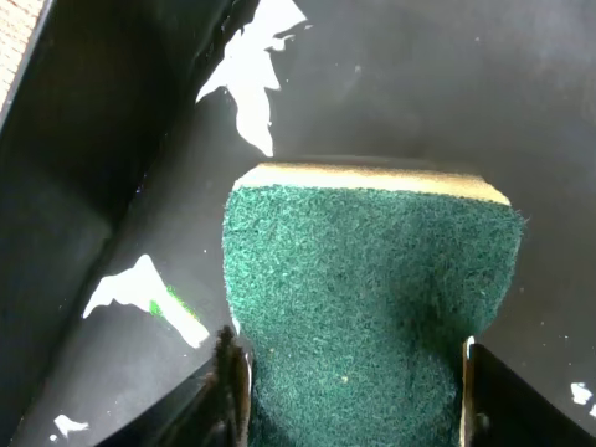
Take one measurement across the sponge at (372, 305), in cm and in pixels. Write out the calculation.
True size ≈ 5.2 cm
Edges: (231, 305), (498, 305)
Size in the image = 498 − 231 = 267 px
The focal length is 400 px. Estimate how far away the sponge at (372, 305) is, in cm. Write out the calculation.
Depth = focal length × true size ÷ size in the image = 400 × 5.2 ÷ 267 = 7.8 cm
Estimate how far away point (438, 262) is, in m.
0.074
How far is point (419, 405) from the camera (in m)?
0.083
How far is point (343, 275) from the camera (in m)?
0.076
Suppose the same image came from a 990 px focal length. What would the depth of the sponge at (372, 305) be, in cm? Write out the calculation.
Depth = focal length × true size ÷ size in the image = 990 × 5.2 ÷ 267 = 19.3 cm
